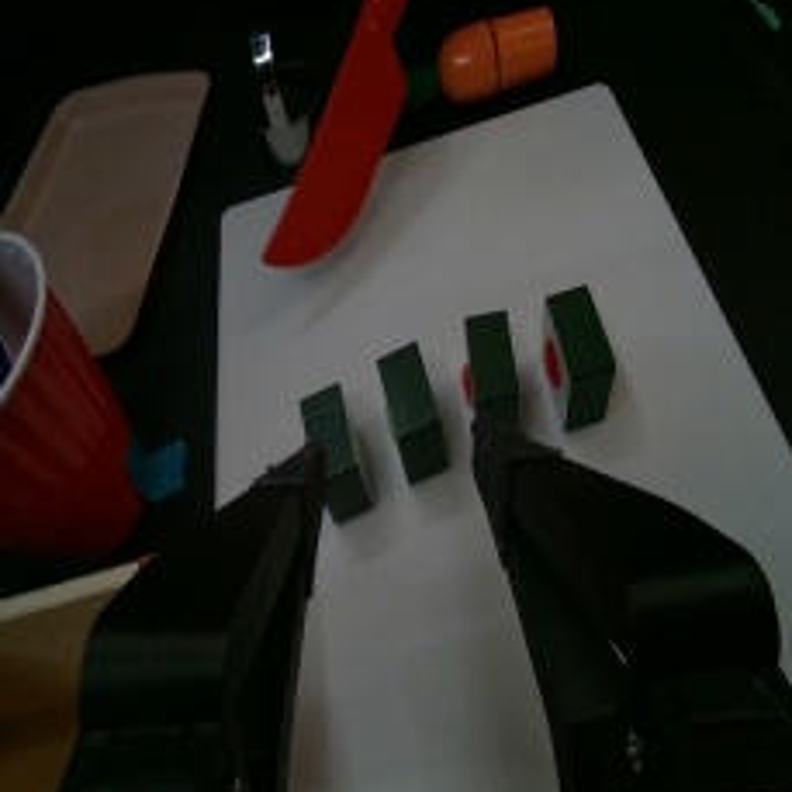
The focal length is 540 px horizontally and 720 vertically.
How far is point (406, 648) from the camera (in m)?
0.216
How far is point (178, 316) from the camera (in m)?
0.319
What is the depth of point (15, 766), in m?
0.218
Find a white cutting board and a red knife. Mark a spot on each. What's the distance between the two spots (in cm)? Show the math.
White cutting board: pixel (420, 683), depth ~ 20.9 cm
Red knife: pixel (368, 102), depth ~ 29.3 cm
Gap across the image ~ 20.5 cm
Depth gap = 29.3 - 20.9 = 8.4 cm
Straight-line distance = sqrt(gap across the image**2 + depth gap**2) = sqrt(20.5**2 + 8.4**2) = 22.2 cm
